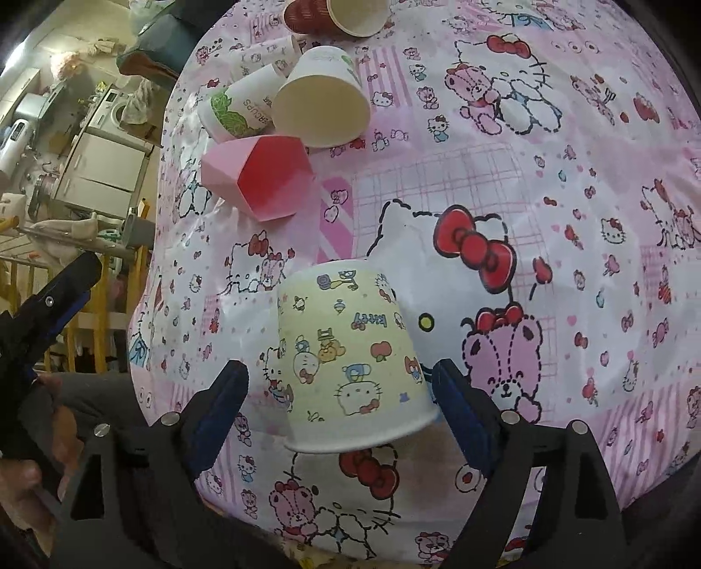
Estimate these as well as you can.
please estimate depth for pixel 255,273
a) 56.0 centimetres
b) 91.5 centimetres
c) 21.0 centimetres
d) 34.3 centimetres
c)
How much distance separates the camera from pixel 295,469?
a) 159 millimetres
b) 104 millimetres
a)
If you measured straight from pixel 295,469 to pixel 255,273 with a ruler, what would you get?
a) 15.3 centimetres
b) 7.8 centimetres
a)
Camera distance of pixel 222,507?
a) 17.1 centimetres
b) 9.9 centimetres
a)
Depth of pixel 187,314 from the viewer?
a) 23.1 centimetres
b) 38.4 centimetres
a)
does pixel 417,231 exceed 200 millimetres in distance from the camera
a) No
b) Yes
a)
